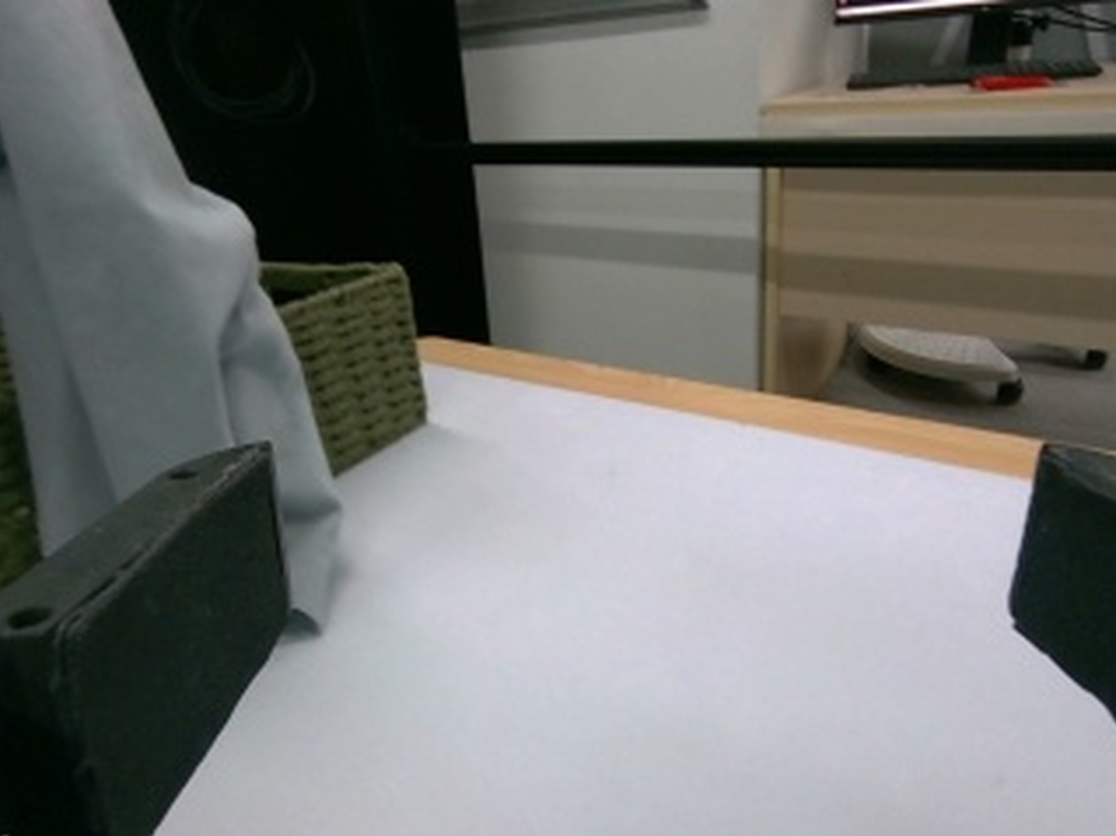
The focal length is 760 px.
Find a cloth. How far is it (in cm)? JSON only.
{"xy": [5, 148], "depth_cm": 27.6}
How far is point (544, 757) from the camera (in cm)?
28.5
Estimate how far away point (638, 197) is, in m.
1.659
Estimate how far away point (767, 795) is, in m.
0.262
